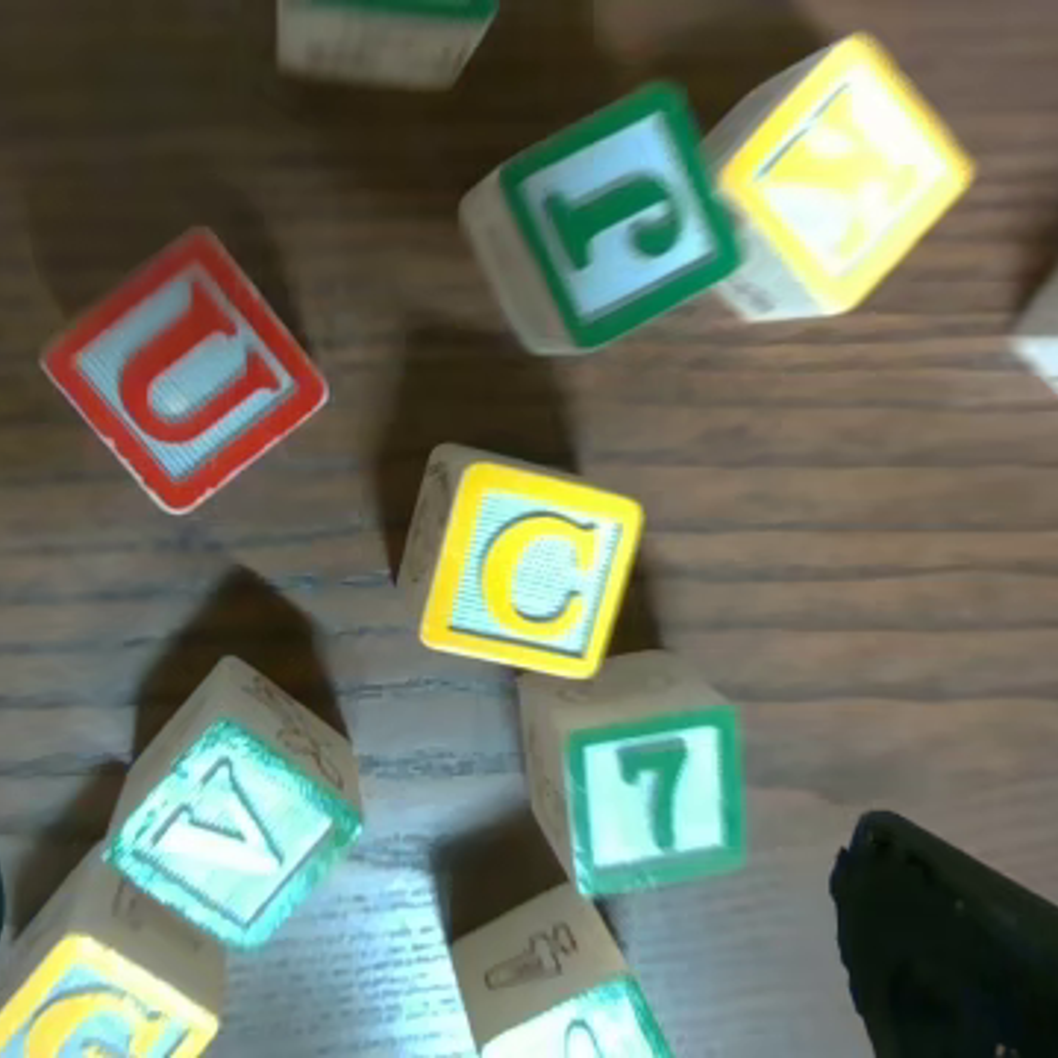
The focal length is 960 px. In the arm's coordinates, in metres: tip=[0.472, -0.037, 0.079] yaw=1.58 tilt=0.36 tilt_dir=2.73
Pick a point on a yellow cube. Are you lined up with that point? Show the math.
Yellow cube: pixel (839, 163)
Going straight down, the gripper lands at: (339, 654)
Gap right in the image ≈ 0.072 m
Gap up in the image ≈ 0.083 m
Image right, in the arm's axes = (cos(yaw), sin(yaw)) = (cos(1.58), sin(1.58)) = (-0.009, 1.000)
Image up, in the arm's axes = (-sin(yaw), cos(yaw)) = (-1.000, -0.009)
Move = gap right × image right + gap up × image up = 0.072 × (-0.009, 1.000) + 0.083 × (-1.000, -0.009) = (-0.084, 0.071) m
Goal = tip + move = (0.472, -0.037) + (-0.084, 0.071) = (0.388, 0.034) m
Distance to move = √((-0.084)² + 0.071²) = 0.110 m
Lined up (within 0.02 m)? 0.110 ≥ 0.02, so no
